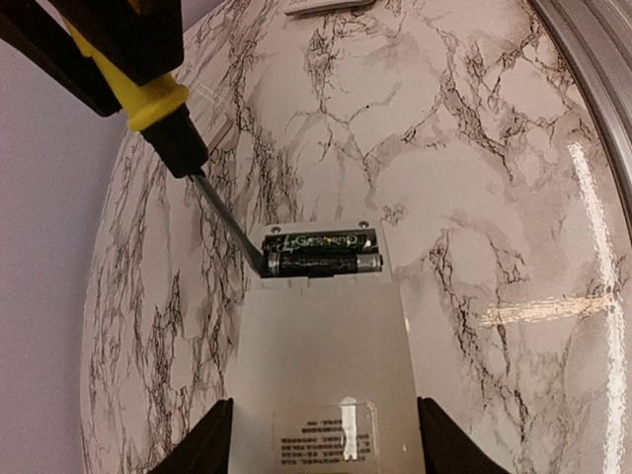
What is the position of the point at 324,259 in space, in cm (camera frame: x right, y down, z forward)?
(0.1, 0.5, 12.2)

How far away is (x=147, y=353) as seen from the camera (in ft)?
1.10

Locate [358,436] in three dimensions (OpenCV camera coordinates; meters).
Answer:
(0.010, 0.052, 0.079)

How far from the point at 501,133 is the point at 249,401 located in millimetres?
205

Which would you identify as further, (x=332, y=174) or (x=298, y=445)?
(x=332, y=174)

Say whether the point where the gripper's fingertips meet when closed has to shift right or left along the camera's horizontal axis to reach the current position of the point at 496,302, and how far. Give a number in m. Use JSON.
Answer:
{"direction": "right", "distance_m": 0.095}

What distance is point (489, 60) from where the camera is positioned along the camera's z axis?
0.20 m

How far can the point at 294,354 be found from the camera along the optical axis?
97mm

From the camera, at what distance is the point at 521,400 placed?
14.3 centimetres

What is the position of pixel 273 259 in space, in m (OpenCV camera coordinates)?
(-0.018, 0.006, 0.123)

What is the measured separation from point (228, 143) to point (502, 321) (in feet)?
1.02

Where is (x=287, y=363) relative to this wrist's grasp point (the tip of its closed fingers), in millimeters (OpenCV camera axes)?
(-11, -18, 2)

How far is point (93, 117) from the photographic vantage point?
22.07 inches

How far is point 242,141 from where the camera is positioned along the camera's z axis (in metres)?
0.33

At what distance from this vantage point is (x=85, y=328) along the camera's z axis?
47.0cm

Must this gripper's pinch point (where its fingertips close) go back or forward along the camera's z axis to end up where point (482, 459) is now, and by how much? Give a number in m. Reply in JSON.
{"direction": "back", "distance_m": 0.036}

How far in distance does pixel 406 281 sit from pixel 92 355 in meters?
0.51

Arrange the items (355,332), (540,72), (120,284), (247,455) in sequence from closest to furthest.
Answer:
(247,455), (355,332), (540,72), (120,284)

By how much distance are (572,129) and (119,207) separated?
0.59 m

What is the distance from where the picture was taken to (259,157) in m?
0.31

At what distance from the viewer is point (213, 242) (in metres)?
0.31

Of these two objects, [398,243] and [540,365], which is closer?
[540,365]

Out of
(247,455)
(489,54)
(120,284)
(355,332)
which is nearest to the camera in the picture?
(247,455)

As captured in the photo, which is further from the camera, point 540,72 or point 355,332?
point 540,72

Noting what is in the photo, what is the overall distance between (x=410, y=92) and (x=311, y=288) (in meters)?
0.19

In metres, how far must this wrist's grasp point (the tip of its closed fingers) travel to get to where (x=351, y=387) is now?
0.01

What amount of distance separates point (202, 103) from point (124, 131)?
0.32 metres
